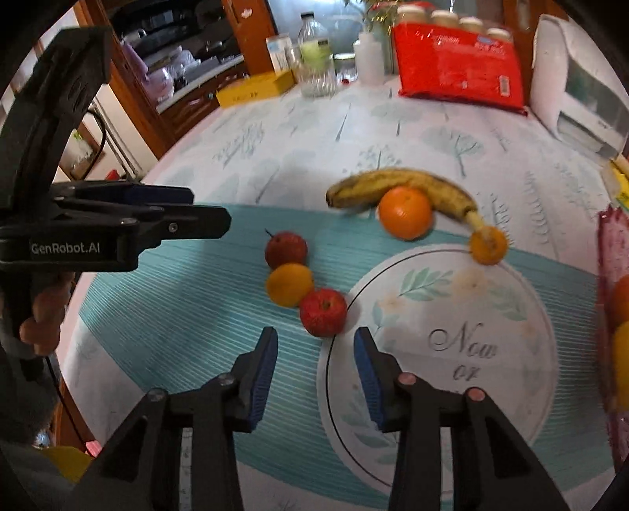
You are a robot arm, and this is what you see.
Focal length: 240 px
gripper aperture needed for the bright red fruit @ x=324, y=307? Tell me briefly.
Probably around 3.1 centimeters.

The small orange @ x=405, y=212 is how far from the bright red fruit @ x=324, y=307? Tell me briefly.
About 9.5 centimeters.

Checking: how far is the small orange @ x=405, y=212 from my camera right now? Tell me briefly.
Close to 17.1 centimeters.

